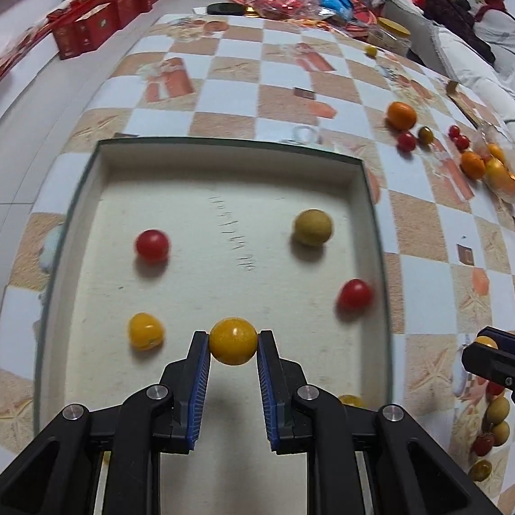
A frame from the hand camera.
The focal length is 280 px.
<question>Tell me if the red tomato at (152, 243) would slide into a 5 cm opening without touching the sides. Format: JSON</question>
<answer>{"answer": true}</answer>
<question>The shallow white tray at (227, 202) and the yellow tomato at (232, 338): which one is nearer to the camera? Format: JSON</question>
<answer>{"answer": "yellow tomato"}</answer>
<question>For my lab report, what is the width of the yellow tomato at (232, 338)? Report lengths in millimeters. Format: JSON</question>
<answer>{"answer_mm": 20}</answer>
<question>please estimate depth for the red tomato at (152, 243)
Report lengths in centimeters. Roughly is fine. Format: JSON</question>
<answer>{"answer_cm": 17}</answer>
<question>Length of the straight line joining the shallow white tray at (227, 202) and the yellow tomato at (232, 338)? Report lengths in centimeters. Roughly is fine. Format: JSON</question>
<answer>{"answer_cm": 12}</answer>
